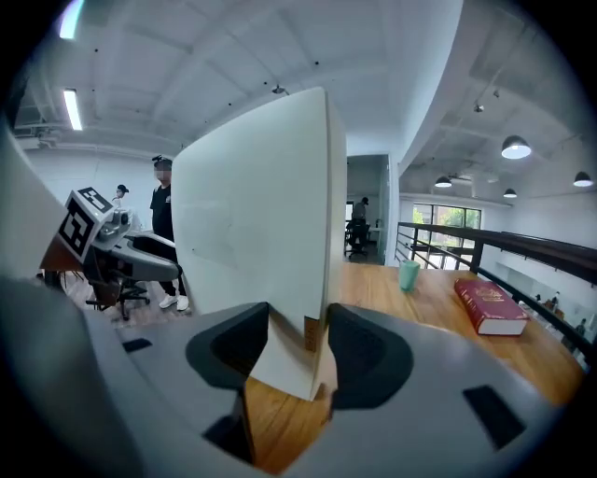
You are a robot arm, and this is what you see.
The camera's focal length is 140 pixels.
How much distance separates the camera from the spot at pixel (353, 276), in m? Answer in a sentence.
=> The spot at pixel (353, 276) has a depth from the camera of 0.583 metres.
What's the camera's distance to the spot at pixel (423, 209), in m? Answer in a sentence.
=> From the viewpoint of this photo, the spot at pixel (423, 209) is 4.448 metres away.
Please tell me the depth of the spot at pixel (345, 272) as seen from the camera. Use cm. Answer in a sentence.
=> The spot at pixel (345, 272) sits 63.8 centimetres from the camera.
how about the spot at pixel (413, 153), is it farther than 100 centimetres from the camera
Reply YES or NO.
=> YES
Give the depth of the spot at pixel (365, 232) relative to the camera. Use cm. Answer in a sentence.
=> Along the camera's viewing axis, the spot at pixel (365, 232) is 310.8 centimetres out.
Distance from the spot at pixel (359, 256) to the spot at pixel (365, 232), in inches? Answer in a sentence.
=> The actual distance between the spot at pixel (365, 232) and the spot at pixel (359, 256) is close to 29.5 inches.
